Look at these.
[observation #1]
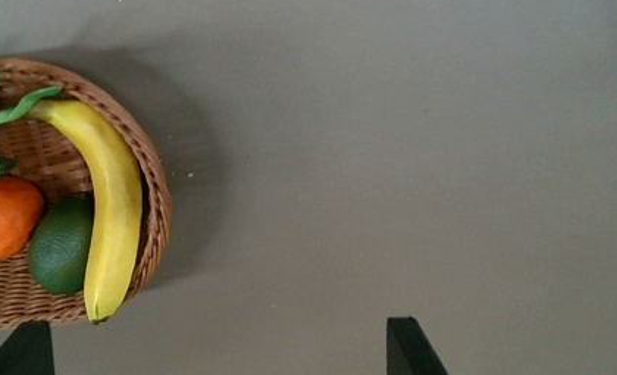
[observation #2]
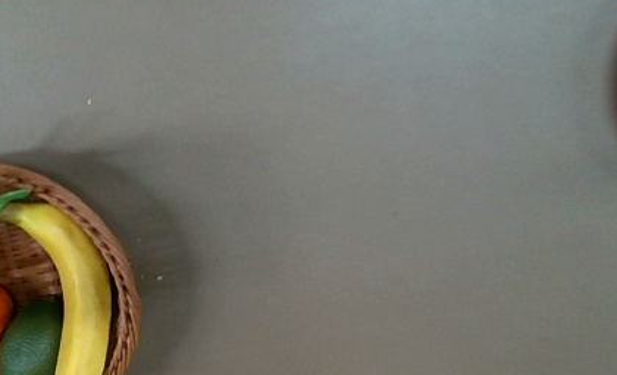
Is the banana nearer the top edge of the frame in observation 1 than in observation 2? yes
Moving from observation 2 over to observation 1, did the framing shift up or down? down
